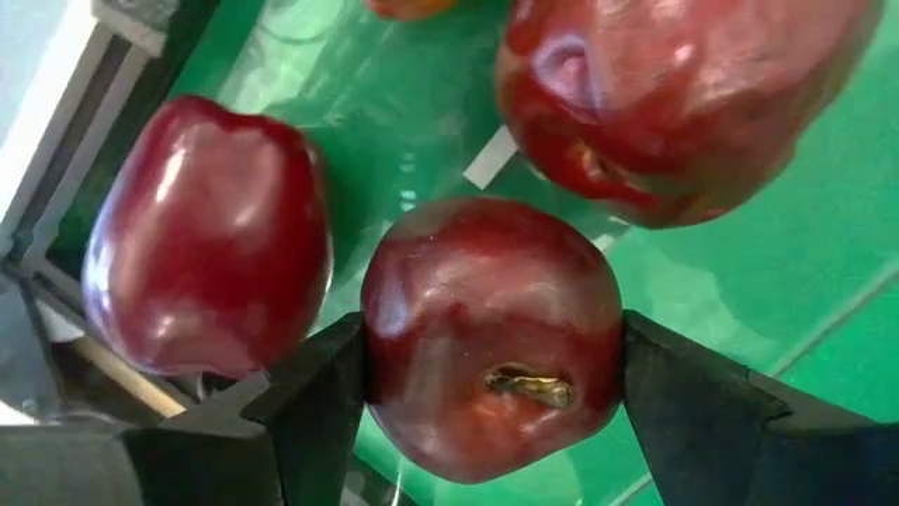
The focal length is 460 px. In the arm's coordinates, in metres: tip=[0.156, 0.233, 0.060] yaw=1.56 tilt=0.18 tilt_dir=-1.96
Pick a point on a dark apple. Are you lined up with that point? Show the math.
Dark apple: pixel (492, 302)
Where the gripper would land: (494, 336)
Offset right in the picture ~ 0.002 m
Offset up in the picture ~ 0.017 m
Picture right, in the arm's axes = (cos(yaw), sin(yaw)) = (cos(1.56), sin(1.56)) = (0.011, 1.000)
Picture up, in the arm's axes = (-sin(yaw), cos(yaw)) = (-1.000, 0.011)
Move = offset right * picture right + offset up * picture up = 0.002 * (0.011, 1.000) + 0.017 * (-1.000, 0.011) = (-0.017, 0.002) m
Target = tip + move = (0.156, 0.233) + (-0.017, 0.002) = (0.139, 0.235) m
Length of the move = sqrt((-0.017)**2 + 0.002**2) = 0.017 m
Lined up (within 0.02 m)? 0.017 < 0.02, so yes
